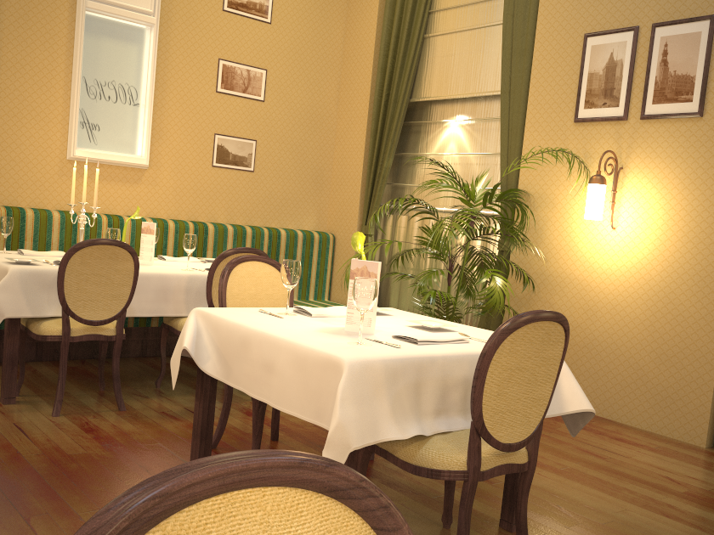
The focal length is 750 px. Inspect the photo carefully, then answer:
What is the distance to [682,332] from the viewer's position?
4.74 m

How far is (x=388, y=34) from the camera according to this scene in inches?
275

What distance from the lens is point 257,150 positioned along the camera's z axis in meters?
6.99

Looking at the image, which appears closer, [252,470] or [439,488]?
[252,470]

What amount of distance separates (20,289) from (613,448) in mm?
3421

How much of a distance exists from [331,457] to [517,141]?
412 centimetres

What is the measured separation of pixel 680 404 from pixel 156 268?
3372mm

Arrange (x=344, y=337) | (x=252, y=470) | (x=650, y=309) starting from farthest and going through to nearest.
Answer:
(x=650, y=309) → (x=344, y=337) → (x=252, y=470)

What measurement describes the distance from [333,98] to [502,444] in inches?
220

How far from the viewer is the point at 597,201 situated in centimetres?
489

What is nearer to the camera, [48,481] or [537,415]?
[537,415]

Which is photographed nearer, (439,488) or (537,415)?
(537,415)

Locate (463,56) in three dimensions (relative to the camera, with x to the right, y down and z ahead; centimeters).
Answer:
(90, -179, 642)

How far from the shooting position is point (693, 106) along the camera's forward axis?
4.73 m

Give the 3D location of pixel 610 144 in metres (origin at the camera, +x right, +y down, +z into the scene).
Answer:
(1.73, -0.84, 5.18)

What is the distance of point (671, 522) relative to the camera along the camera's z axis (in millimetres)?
3283

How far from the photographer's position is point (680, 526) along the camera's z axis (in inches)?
128

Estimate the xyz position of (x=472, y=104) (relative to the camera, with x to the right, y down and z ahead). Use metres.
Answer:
(0.98, -1.39, 6.47)

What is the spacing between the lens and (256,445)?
3.28 metres

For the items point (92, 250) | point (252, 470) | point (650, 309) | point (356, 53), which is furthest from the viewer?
point (356, 53)

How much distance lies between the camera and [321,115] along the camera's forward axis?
7.40m

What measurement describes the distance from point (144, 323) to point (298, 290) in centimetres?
195

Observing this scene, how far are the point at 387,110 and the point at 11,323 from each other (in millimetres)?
4070
